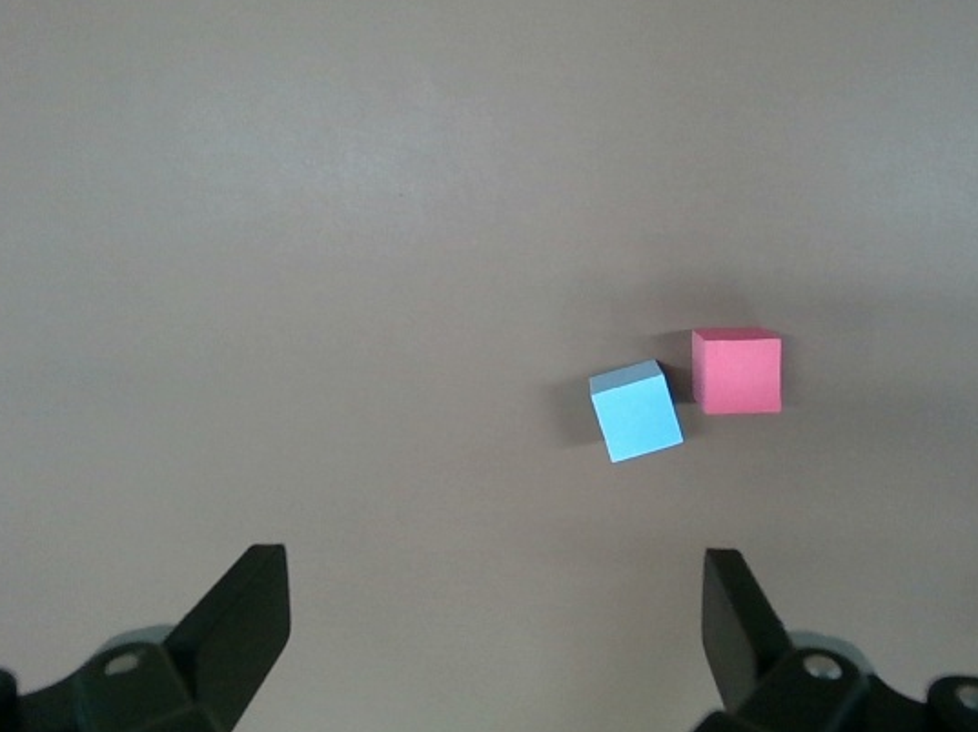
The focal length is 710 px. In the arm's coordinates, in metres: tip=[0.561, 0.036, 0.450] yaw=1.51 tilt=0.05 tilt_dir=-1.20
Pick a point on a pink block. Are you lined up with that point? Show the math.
Pink block: at (734, 359)
Spot straight below the gripper: (550, 337)
Offset right in the picture ~ 0.146 m
Offset up in the picture ~ -0.012 m
Picture right, in the arm's axes = (cos(yaw), sin(yaw)) = (cos(1.51), sin(1.51)) = (0.061, 0.998)
Picture up, in the arm's axes = (-sin(yaw), cos(yaw)) = (-0.998, 0.061)
Move = offset right * picture right + offset up * picture up = 0.146 * (0.061, 0.998) + (-0.012) * (-0.998, 0.061) = (0.021, 0.145) m
Target = tip + move = (0.561, 0.036) + (0.021, 0.145) = (0.582, 0.181) m
Distance to move = sqrt(0.021**2 + 0.145**2) = 0.147 m
Lined up (within 0.02 m)? 0.147 >= 0.02, so no
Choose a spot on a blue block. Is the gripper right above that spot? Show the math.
Blue block: at (632, 397)
Spot straight below the gripper: (550, 337)
Offset right in the picture ~ 0.067 m
Offset up in the picture ~ -0.041 m
Picture right, in the arm's axes = (cos(yaw), sin(yaw)) = (cos(1.51), sin(1.51)) = (0.061, 0.998)
Picture up, in the arm's axes = (-sin(yaw), cos(yaw)) = (-0.998, 0.061)
Move = offset right * picture right + offset up * picture up = 0.067 * (0.061, 0.998) + (-0.041) * (-0.998, 0.061) = (0.045, 0.064) m
Target = tip + move = (0.561, 0.036) + (0.045, 0.064) = (0.606, 0.100) m
Distance to move = sqrt(0.045**2 + 0.064**2) = 0.078 m
Lined up (within 0.02 m)? 0.078 >= 0.02, so no
